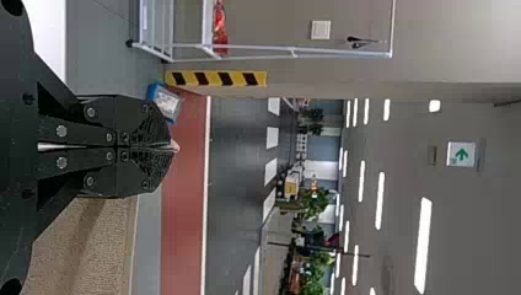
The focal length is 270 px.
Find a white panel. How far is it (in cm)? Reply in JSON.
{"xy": [468, 145], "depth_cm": 245.1}
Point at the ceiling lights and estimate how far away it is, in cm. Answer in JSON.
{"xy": [424, 245], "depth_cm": 348.3}
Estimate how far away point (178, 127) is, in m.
2.36
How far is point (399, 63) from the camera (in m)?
1.70
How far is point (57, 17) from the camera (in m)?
0.38
